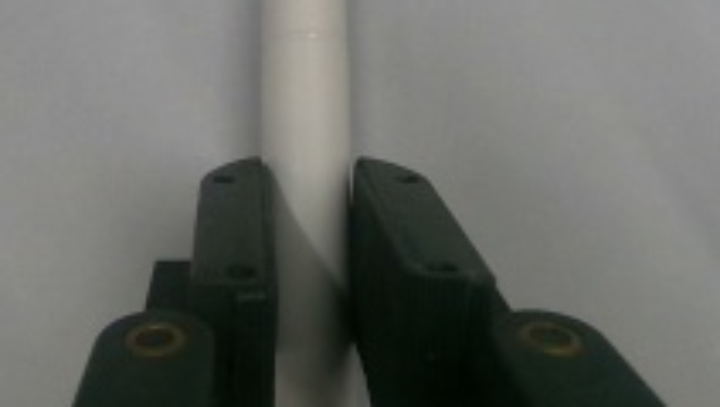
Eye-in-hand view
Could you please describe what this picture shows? Two dark gripper fingers are positioned on either side of a white, cylindrical rod against a plain, pale grey background.
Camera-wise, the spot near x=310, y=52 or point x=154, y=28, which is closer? The spot near x=310, y=52.
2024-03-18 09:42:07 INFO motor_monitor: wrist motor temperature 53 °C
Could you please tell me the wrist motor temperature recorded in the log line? The recorded wrist motor temperature is 53 °C.
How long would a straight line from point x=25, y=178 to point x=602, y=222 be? About 9.0 centimeters.
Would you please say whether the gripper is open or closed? The gripper is closed around an object between its fingers.
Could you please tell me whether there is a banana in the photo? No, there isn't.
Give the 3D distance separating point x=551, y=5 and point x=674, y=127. About 2.8 centimeters.
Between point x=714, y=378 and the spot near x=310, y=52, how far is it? About 8.0 centimeters.
